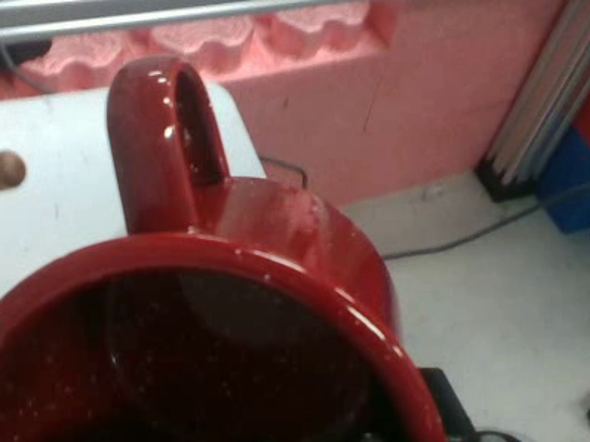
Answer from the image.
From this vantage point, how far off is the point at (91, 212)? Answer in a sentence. The photo places the point at (91, 212) at a depth of 59 centimetres.
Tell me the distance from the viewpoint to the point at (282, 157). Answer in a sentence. Measured from the camera, the point at (282, 157) is 123 centimetres away.
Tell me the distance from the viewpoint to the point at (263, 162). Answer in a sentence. In camera coordinates, the point at (263, 162) has a depth of 121 centimetres.
